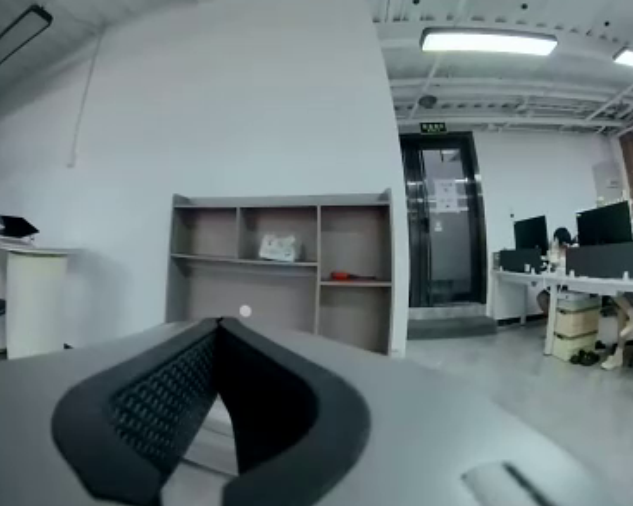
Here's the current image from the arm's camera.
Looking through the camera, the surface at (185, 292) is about 111cm away.
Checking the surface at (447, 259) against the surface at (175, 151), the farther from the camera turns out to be the surface at (447, 259).
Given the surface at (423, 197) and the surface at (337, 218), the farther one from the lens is the surface at (423, 197).
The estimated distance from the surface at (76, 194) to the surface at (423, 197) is 378cm.
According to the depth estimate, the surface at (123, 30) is 112cm from the camera.
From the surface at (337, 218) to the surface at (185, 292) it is 75cm.
